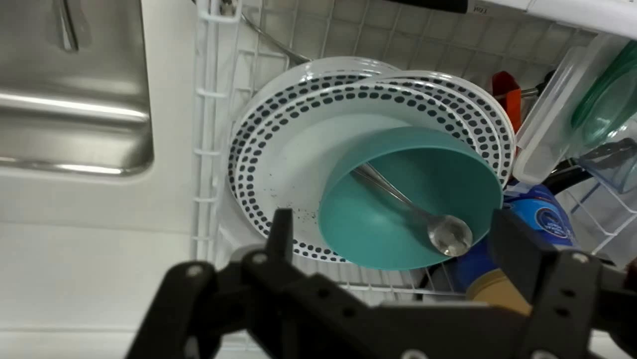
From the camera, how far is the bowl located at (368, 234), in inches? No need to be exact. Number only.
16
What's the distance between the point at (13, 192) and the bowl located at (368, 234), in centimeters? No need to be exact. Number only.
47
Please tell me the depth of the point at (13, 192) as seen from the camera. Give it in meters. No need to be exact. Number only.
0.48
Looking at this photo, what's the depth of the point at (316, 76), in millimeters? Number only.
355
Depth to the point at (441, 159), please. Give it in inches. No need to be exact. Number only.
15
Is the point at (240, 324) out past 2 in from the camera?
Yes
